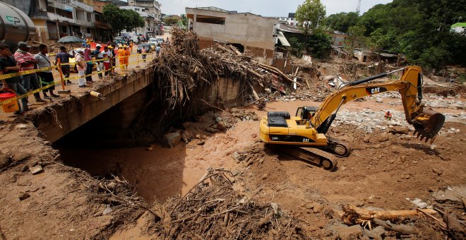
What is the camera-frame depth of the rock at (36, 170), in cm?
455.9
